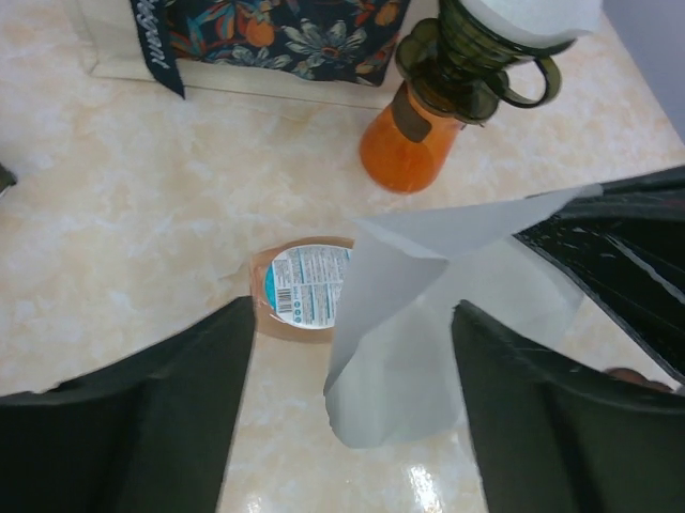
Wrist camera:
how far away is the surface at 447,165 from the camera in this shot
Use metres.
Roughly 0.466 metres.
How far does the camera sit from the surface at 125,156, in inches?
Roughly 14.7 inches.
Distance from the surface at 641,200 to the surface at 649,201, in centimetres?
Roughly 0.2 centimetres.
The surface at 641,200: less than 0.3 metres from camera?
Yes.
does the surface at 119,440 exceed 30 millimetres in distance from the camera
Yes.
